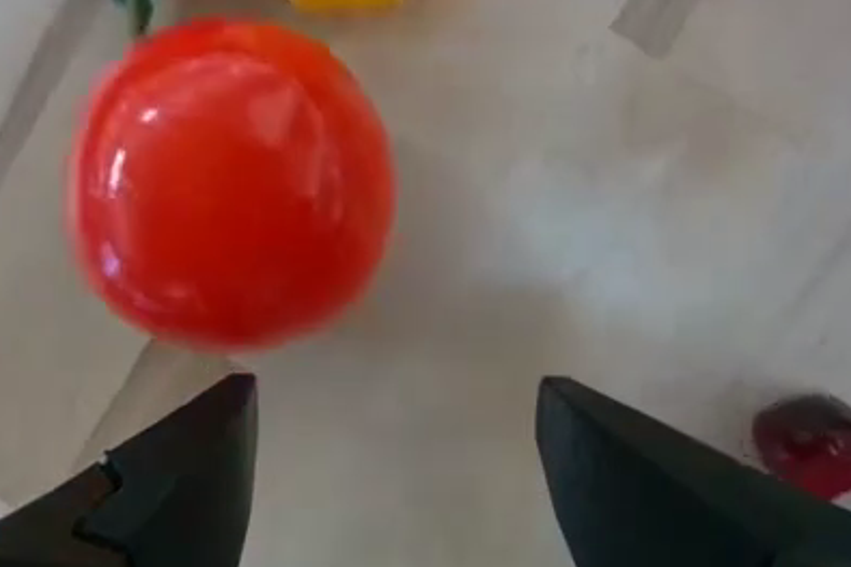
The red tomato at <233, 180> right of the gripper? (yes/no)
No
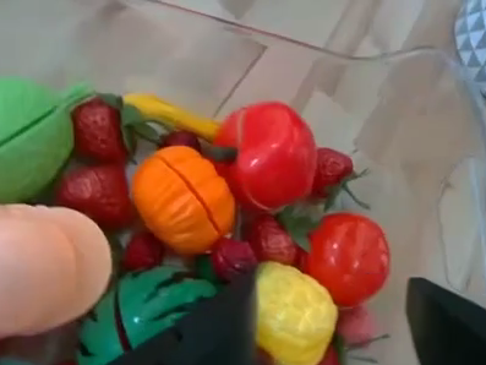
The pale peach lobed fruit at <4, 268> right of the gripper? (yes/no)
No
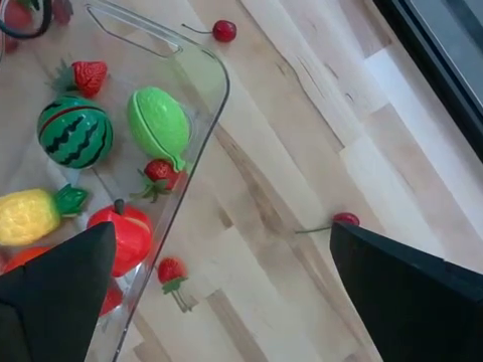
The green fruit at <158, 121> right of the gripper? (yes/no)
No
